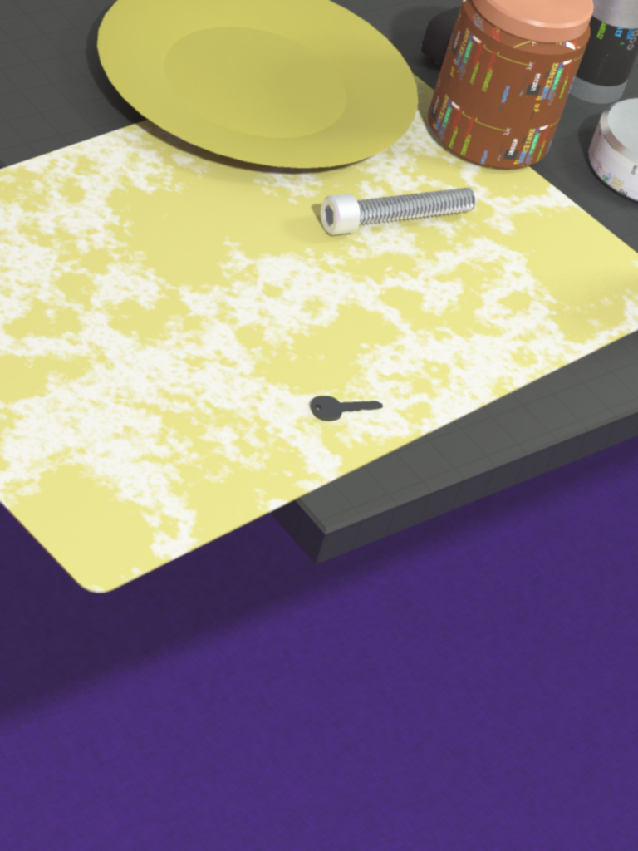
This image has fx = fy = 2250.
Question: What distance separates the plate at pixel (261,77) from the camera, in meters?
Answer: approximately 1.53 m

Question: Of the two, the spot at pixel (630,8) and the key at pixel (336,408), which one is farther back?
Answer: the spot at pixel (630,8)

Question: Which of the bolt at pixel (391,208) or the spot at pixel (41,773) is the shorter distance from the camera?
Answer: the bolt at pixel (391,208)

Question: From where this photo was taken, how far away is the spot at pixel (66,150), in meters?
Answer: approximately 1.43 m

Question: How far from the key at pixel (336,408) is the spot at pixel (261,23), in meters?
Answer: approximately 0.39 m

